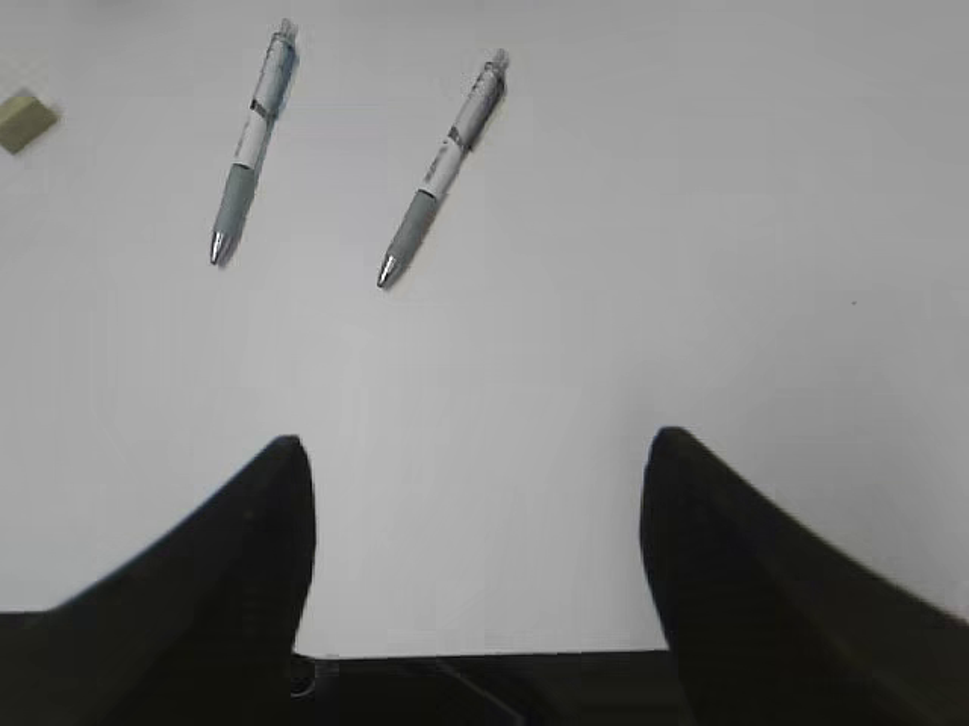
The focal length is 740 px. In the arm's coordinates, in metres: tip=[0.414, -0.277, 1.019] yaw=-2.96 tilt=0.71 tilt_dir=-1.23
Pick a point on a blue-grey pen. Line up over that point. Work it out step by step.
Blue-grey pen: pixel (486, 94)
Spot straight below the gripper: (539, 526)
Offset right in the picture ≈ -0.021 m
Offset up in the picture ≈ 0.224 m
Picture right, in the arm's axes = (cos(yaw), sin(yaw)) = (cos(-2.96), sin(-2.96)) = (-0.984, -0.181)
Picture up, in the arm's axes = (-sin(yaw), cos(yaw)) = (0.181, -0.984)
Move = offset right × picture right + offset up × picture up = -0.021 × (-0.984, -0.181) + 0.224 × (0.181, -0.984) = (0.061, -0.217) m
Goal = tip + move = (0.414, -0.277) + (0.061, -0.217) = (0.475, -0.494) m
Distance to move = √(0.061² + (-0.217)²) = 0.225 m
Lined up to begin with (within 0.02 m)? 0.225 ≥ 0.02, so no
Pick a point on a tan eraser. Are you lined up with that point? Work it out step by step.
Tan eraser: pixel (24, 117)
Spot straight below the gripper: (539, 526)
Offset right in the picture ≈ -0.273 m
Offset up in the picture ≈ 0.220 m
Picture right, in the arm's axes = (cos(yaw), sin(yaw)) = (cos(-2.96), sin(-2.96)) = (-0.984, -0.181)
Picture up, in the arm's axes = (-sin(yaw), cos(yaw)) = (0.181, -0.984)
Move = offset right × picture right + offset up × picture up = -0.273 × (-0.984, -0.181) + 0.220 × (0.181, -0.984) = (0.308, -0.167) m
Goal = tip + move = (0.414, -0.277) + (0.308, -0.167) = (0.722, -0.444) m
Distance to move = √(0.308² + (-0.167)²) = 0.350 m
Lined up (within 0.02 m)? 0.350 ≥ 0.02, so no
